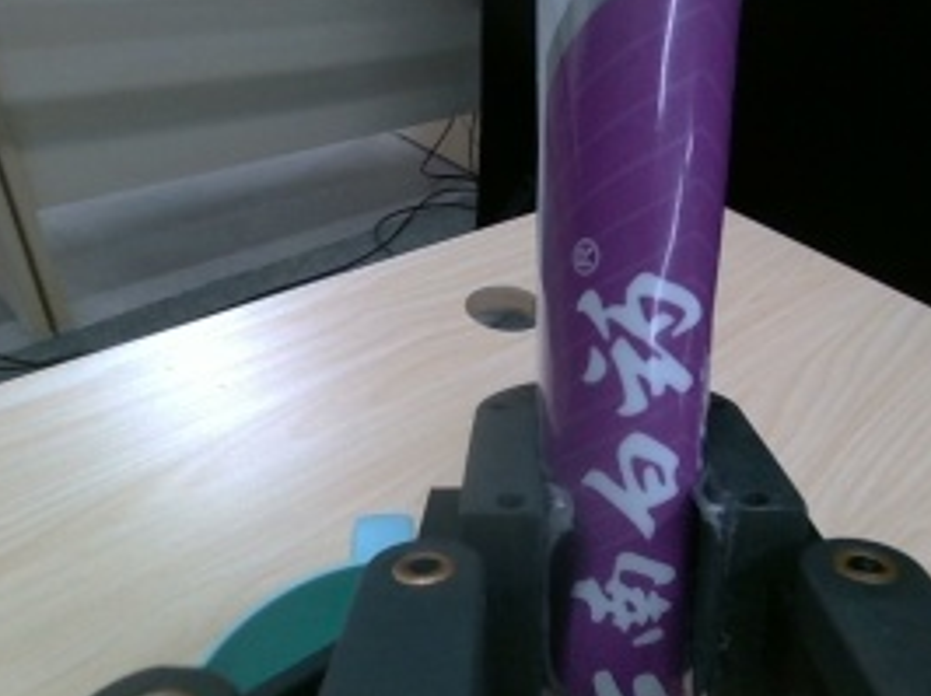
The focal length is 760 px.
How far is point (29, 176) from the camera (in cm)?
119.7
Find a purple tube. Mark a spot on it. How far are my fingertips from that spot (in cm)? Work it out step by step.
Where the fingertips would meet: pixel (597, 442), depth: about 11.2 cm
Purple tube: pixel (635, 33), depth: about 7.4 cm
Ahead = object depth - fingertip depth = 7.4 - 11.2 = -3.8 cm
Right of the fingertips: about 0.0 cm
Down from the fingertips: about -4.3 cm
Total distance = sqrt(ahead^2 + right^2 + down^2) = sqrt((-3.8)^2 + 0.0^2 + (-4.3)^2) = 5.7 cm
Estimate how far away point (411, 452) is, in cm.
35.3
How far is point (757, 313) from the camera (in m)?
0.488
